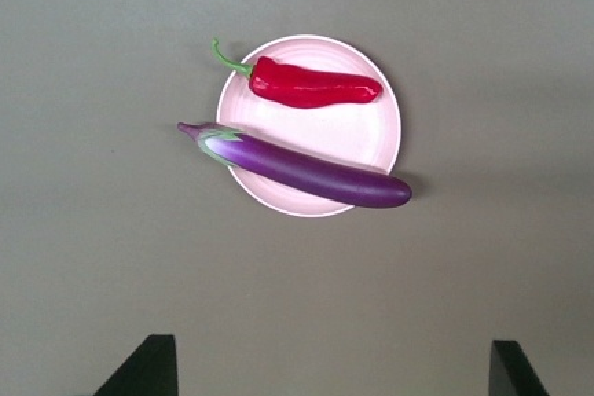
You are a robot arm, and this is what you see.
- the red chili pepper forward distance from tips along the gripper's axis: 15.3in.
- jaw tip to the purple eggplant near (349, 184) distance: 15.2in.
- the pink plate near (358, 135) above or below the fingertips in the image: Above.
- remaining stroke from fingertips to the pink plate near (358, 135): 17.0in.
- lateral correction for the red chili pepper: Left.
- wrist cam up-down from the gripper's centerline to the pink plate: 2.5in up.
